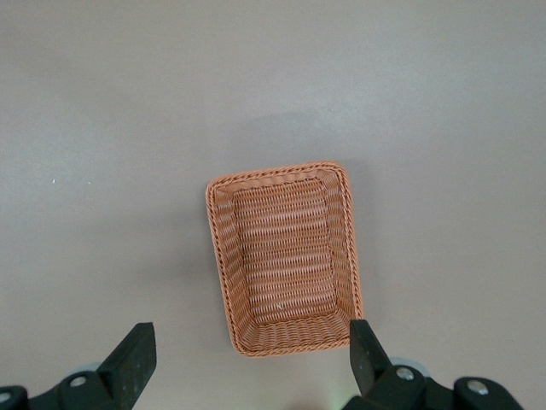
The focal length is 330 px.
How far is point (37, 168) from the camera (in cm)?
62.5
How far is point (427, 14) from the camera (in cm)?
55.6
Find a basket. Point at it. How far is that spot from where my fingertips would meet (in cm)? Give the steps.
Where the fingertips would meet: pixel (253, 326), depth ≈ 16.4 cm
Basket: pixel (281, 221), depth ≈ 62.7 cm
Forward = object depth - fingertip depth = 62.7 - 16.4 = 46.3 cm
Right of the fingertips ≈ 2.4 cm
Down from the fingertips ≈ -3.1 cm
Total distance = √(forward² + right² + down²) = √(46.3² + 2.4² + (-3.1)²) = 46.5 cm
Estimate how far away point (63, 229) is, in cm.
64.5
